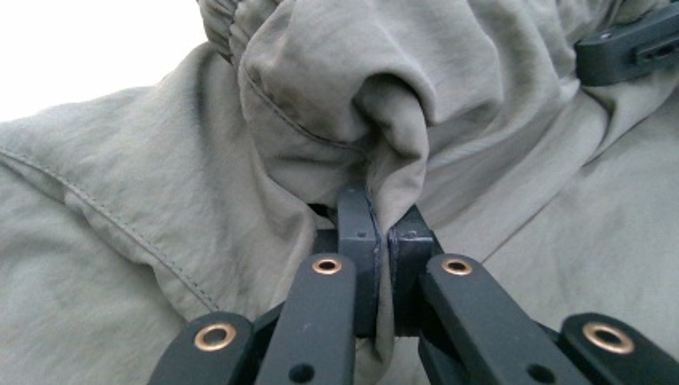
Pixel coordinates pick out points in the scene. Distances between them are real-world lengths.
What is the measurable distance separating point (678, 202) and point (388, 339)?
0.171 meters

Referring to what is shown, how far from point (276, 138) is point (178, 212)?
2.36 inches

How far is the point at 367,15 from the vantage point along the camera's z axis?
0.278 feet

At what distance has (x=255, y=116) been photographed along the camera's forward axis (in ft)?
0.331

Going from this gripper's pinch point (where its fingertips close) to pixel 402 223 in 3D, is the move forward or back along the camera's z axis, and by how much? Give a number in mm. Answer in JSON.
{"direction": "back", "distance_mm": 27}

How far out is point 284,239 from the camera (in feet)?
0.421

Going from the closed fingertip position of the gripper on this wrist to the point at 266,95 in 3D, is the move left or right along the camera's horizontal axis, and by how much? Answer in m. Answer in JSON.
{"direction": "left", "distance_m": 0.031}

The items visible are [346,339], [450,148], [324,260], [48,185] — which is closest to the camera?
[346,339]

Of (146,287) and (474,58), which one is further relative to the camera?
(146,287)

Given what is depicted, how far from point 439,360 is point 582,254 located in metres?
0.121

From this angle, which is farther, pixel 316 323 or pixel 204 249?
pixel 204 249

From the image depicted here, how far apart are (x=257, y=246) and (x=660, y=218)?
0.595 ft

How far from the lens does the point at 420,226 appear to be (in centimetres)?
8.4

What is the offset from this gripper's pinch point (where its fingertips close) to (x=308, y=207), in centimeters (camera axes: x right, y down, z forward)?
(-2.1, -0.1, 0.5)

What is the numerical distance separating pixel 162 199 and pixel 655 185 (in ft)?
0.746

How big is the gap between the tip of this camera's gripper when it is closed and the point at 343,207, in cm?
2.3

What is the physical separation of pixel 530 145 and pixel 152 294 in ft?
0.580

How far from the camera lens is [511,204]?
0.497 ft

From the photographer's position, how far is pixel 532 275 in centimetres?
14.9

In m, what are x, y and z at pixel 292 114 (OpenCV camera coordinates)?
(-0.013, -0.022, 0.098)

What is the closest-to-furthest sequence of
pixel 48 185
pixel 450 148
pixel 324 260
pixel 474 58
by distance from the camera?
pixel 324 260
pixel 474 58
pixel 450 148
pixel 48 185

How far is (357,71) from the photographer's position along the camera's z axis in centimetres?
8.3

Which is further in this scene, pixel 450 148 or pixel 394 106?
pixel 450 148

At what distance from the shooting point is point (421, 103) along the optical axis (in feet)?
0.298

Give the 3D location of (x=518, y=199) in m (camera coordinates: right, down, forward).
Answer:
(0.079, 0.004, 0.152)

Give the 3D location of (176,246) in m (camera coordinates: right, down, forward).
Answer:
(-0.060, 0.020, 0.128)

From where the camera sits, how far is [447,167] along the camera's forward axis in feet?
0.437
